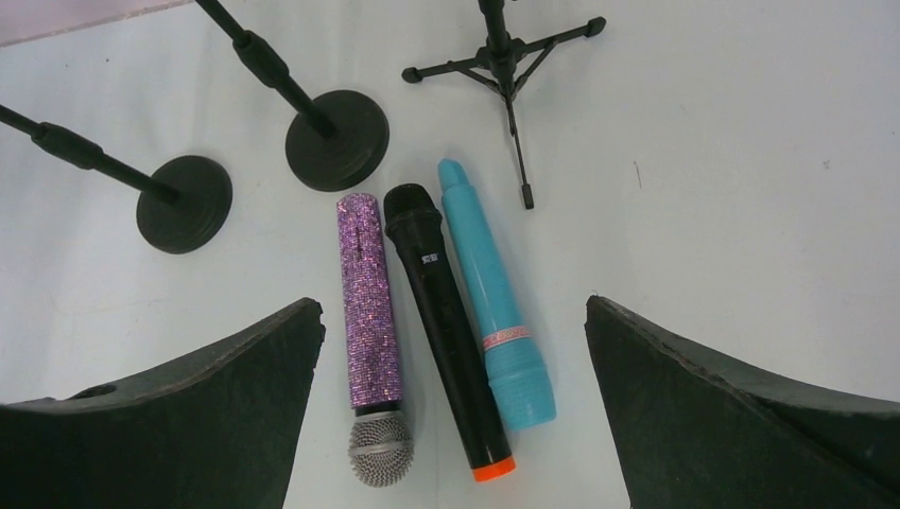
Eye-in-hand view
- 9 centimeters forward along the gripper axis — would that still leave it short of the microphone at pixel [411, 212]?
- yes
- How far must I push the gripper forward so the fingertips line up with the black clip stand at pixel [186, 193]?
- Around 27.2 centimeters to go.
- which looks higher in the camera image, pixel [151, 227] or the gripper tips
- Pixel [151, 227] is higher in the camera image.
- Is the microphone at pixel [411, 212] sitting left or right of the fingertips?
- left
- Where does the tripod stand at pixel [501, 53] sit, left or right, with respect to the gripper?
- It's right for the tripod stand at pixel [501, 53].
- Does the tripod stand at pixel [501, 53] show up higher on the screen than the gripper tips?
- Yes.
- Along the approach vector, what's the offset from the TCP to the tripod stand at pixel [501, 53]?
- Estimated 27.7 centimeters.
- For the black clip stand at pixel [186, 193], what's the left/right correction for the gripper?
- Estimate: 28.2 centimeters to the left.
